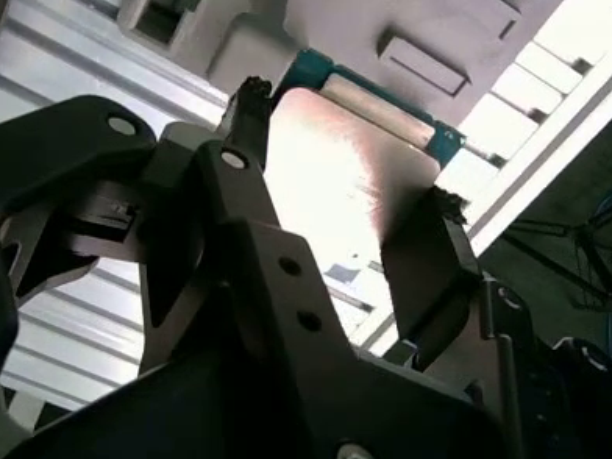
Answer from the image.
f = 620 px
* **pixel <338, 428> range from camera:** 6.7cm
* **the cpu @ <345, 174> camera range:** 14.4cm
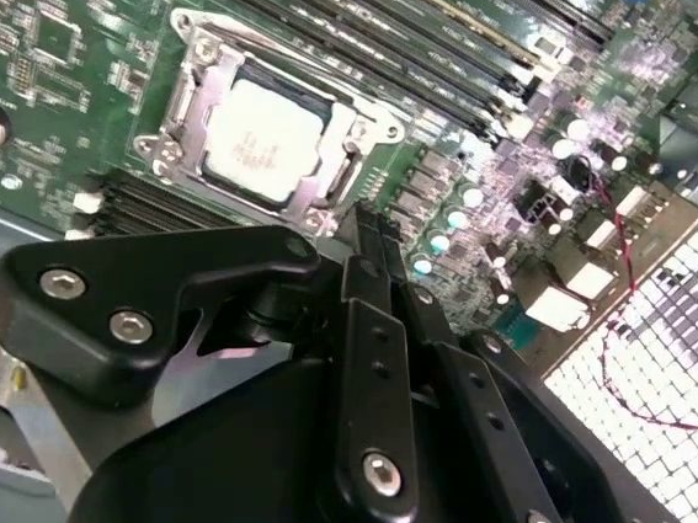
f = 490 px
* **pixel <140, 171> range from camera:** 21.9cm
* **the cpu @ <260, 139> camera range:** 20.4cm
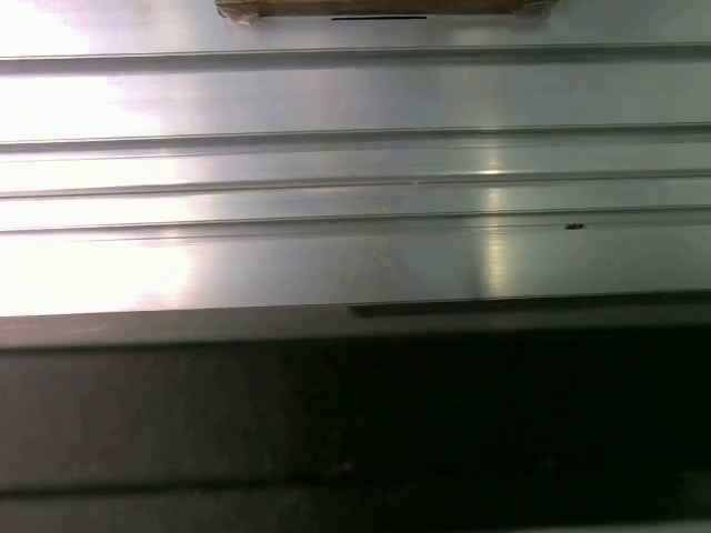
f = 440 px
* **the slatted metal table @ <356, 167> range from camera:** 20.8cm
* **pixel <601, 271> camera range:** 21.4cm
